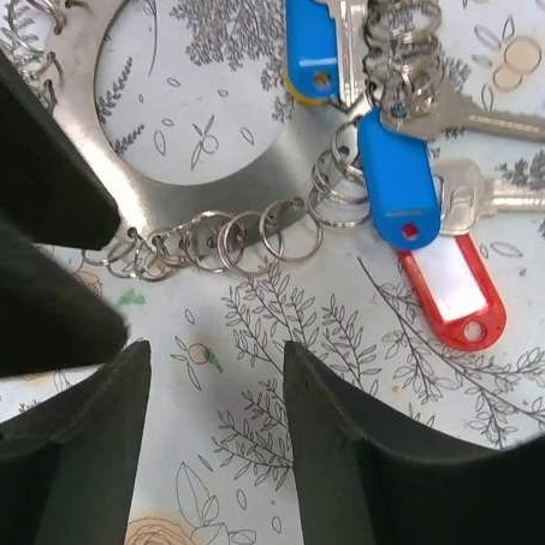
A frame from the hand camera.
Reading the photo as a north-up map, which of the red tag at (463,307) or the blue-headed key at (394,159) would you reach first when walking in from its northern edge?
the blue-headed key
From the camera's view, to which side is the blue-headed key at (394,159) displaced from the gripper, left or right?
right
